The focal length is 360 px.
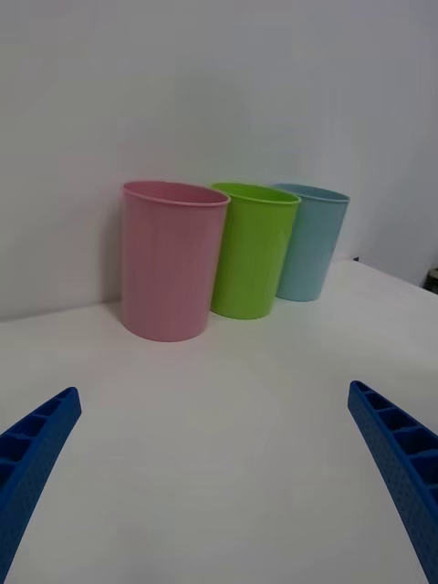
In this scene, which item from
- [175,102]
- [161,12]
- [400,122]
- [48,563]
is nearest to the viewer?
[48,563]

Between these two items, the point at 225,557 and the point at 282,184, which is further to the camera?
the point at 282,184

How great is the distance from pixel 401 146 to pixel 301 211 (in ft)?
1.80

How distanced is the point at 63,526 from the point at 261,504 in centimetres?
16.8

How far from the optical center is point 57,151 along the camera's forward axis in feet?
1.66

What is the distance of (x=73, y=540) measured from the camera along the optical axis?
0.914 feet

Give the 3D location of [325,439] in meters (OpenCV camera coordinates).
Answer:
(0.122, 0.165, 0.405)

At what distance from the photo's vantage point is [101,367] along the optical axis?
491mm

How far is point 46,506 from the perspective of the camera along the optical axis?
0.30m

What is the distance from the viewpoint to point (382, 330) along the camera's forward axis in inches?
27.18

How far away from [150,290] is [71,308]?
17.9 centimetres

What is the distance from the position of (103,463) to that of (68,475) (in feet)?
0.11

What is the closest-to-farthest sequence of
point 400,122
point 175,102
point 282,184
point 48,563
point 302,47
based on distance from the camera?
1. point 48,563
2. point 175,102
3. point 302,47
4. point 282,184
5. point 400,122

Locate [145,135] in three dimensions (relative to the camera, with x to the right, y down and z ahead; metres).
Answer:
(-0.115, -0.253, 0.570)

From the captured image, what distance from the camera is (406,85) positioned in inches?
35.69

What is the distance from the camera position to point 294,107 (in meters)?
0.72

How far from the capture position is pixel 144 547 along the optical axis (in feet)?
0.91

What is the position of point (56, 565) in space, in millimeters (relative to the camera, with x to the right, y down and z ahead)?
(-119, 200, 262)

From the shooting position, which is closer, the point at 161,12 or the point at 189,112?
the point at 161,12

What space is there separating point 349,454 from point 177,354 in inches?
10.60

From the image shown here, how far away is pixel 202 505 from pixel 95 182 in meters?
0.47

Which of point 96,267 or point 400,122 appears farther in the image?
point 400,122

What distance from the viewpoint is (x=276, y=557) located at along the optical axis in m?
0.28
